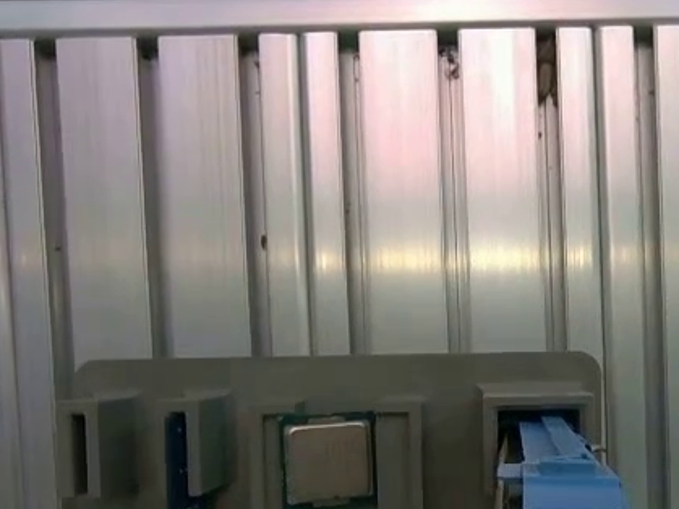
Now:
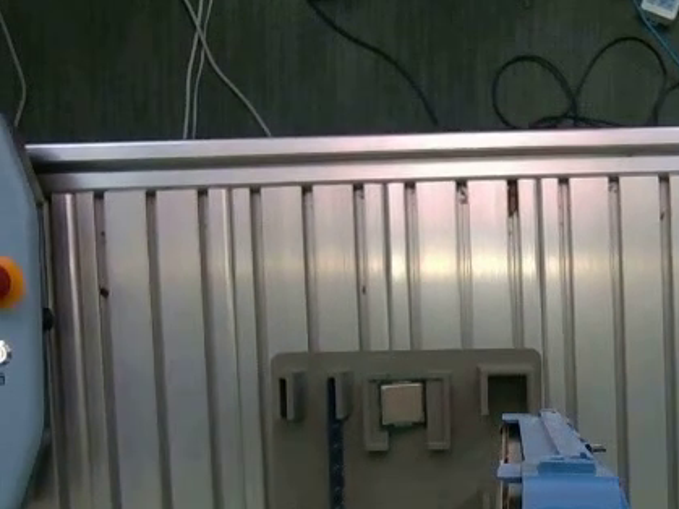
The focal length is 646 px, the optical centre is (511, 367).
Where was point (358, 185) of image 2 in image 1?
[249, 38]
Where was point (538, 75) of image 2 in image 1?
hidden
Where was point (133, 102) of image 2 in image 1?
hidden
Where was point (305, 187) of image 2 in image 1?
[144, 40]
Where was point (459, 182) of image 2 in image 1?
[443, 33]
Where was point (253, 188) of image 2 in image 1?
[42, 41]
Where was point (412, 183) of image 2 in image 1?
[353, 35]
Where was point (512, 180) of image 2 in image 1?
[546, 31]
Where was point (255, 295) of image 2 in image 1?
[49, 251]
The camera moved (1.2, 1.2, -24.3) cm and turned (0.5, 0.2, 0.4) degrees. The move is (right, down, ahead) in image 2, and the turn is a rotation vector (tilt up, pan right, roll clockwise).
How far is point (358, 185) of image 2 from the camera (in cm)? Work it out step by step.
Match in image 1: (249, 38)
Lens distortion: small
Corrected for the turn = (249, 38) rotated by (-0.5, -0.2, -0.4) degrees = (245, 46)
Shift in y = 46 − 185 = -139 px
Pixels from centre = 46 − 367 = -321 px
Depth = (focal length × move down − pixels from centre × move ahead) ÷ shift = (646 × 1.2 − (-321) × (-24.3)) ÷ (-139) = (775.2 − 7800.3) ÷ (-139) = -7025.1 ÷ (-139) = 50.5 cm
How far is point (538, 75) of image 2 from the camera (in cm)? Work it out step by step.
Match in image 1: hidden, so can't triangulate
Depth by eye ≈ 132.9 cm
